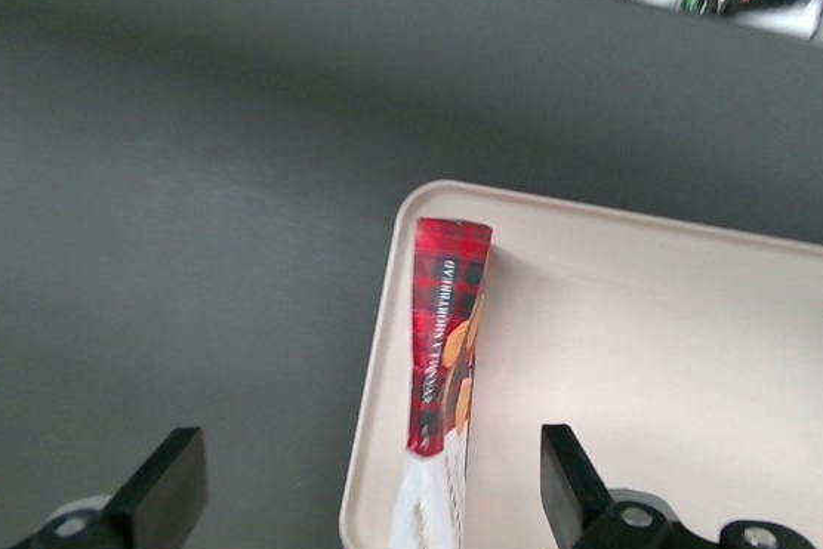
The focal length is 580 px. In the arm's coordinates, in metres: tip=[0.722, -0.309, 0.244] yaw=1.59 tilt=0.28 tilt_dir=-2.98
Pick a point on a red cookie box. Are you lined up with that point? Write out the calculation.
Red cookie box: at (440, 375)
Spot straight below the gripper: (407, 362)
Gap right in the picture ≈ 0.021 m
Gap up in the picture ≈ 0.002 m
Picture right, in the arm's axes = (cos(yaw), sin(yaw)) = (cos(1.59), sin(1.59)) = (-0.019, 1.000)
Picture up, in the arm's axes = (-sin(yaw), cos(yaw)) = (-1.000, -0.019)
Move = gap right * picture right + gap up * picture up = 0.021 * (-0.019, 1.000) + 0.002 * (-1.000, -0.019) = (-0.002, 0.021) m
Target = tip + move = (0.722, -0.309) + (-0.002, 0.021) = (0.720, -0.288) m
Length of the move = sqrt((-0.002)^2 + 0.021^2) = 0.021 m
Lined up (within 0.02 m)? 0.021 >= 0.02, so no
